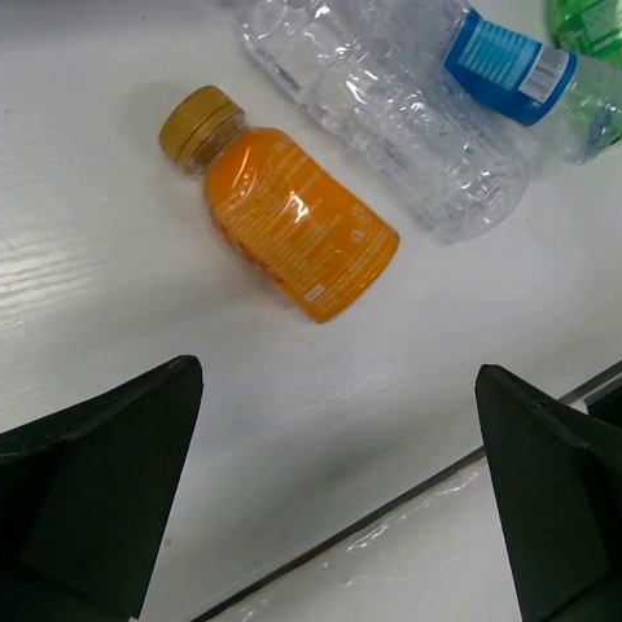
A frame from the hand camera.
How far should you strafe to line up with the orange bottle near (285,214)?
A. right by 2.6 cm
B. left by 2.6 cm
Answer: B.
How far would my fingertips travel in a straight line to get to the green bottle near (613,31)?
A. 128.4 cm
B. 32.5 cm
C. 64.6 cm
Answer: B.
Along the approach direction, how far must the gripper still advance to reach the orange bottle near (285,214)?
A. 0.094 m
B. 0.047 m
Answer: A.
